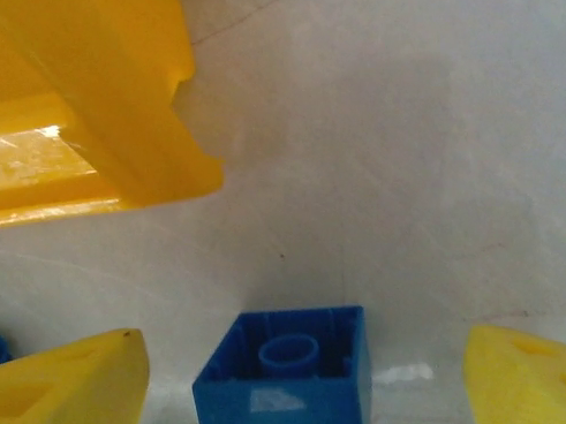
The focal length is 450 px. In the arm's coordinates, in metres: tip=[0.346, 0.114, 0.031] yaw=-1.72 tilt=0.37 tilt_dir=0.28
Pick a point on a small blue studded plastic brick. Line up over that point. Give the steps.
Small blue studded plastic brick: at (279, 392)
Going straight down, the gripper lands at: (303, 350)
Gap right in the image ~ -0.003 m
Gap up in the image ~ -0.002 m
Image right, in the arm's axes = (cos(yaw), sin(yaw)) = (cos(-1.72), sin(-1.72)) = (-0.149, -0.989)
Image up, in the arm's axes = (-sin(yaw), cos(yaw)) = (0.989, -0.149)
Move = gap right * image right + gap up * image up = -0.003 * (-0.149, -0.989) + (-0.002) * (0.989, -0.149) = (-0.002, 0.003) m
Target = tip + move = (0.346, 0.114) + (-0.002, 0.003) = (0.344, 0.117) m
Distance to move = sqrt((-0.002)**2 + 0.003**2) = 0.004 m
Already lined up (within 0.02 m)? 0.004 < 0.02, so yes
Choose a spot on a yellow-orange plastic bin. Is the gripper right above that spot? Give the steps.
Yellow-orange plastic bin: at (83, 86)
Going straight down, the gripper lands at: (303, 350)
Gap right in the image ~ -0.021 m
Gap up in the image ~ 0.051 m
Image right, in the arm's axes = (cos(yaw), sin(yaw)) = (cos(-1.72), sin(-1.72)) = (-0.149, -0.989)
Image up, in the arm's axes = (-sin(yaw), cos(yaw)) = (0.989, -0.149)
Move = gap right * image right + gap up * image up = -0.021 * (-0.149, -0.989) + 0.051 * (0.989, -0.149) = (0.054, 0.013) m
Target = tip + move = (0.346, 0.114) + (0.054, 0.013) = (0.400, 0.127) m
Distance to move = sqrt(0.054**2 + 0.013**2) = 0.056 m
Lined up (within 0.02 m)? 0.056 >= 0.02, so no
